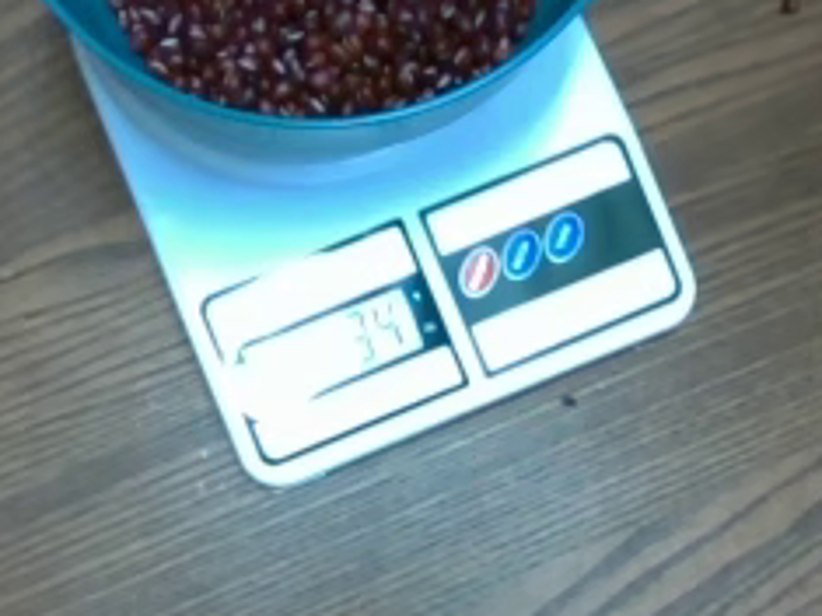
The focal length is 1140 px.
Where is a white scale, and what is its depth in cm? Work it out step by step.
Position in the image: (411, 274)
Endpoints: (164, 277), (618, 92)
Size in pixels = √((618 − 164)² + (277 − 92)²) = 490 px
True size ≈ 15.4 cm
Depth = focal length × true size ÷ size in pixels = 1140 × 15.4 ÷ 490 = 35.8 cm
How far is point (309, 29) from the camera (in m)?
0.325
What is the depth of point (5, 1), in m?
0.384
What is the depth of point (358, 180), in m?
0.352
